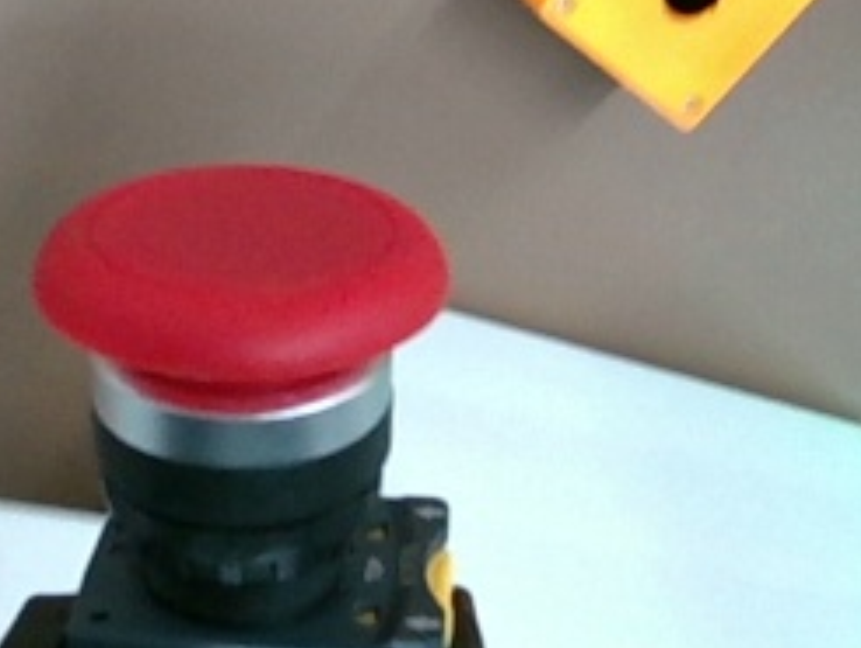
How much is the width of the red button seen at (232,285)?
3.9 cm

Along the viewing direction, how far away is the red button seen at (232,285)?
12.6 cm

